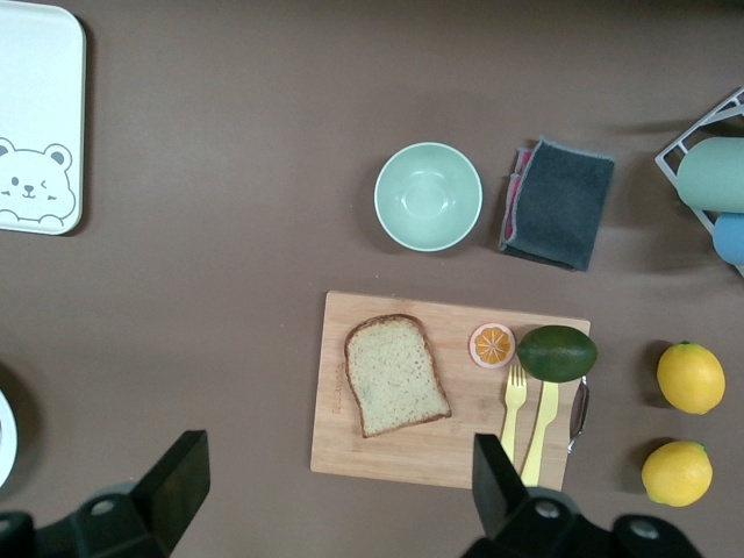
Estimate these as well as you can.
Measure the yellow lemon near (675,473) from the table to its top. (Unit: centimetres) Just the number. 6.0
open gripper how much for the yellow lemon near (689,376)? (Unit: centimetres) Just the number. 7.2
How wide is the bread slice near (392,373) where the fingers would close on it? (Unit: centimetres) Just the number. 11.0
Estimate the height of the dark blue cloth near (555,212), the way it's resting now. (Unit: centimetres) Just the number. 3.4
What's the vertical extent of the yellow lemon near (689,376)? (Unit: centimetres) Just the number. 5.9
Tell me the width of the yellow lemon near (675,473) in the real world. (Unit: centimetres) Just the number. 8.0
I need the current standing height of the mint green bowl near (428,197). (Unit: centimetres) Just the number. 4.3
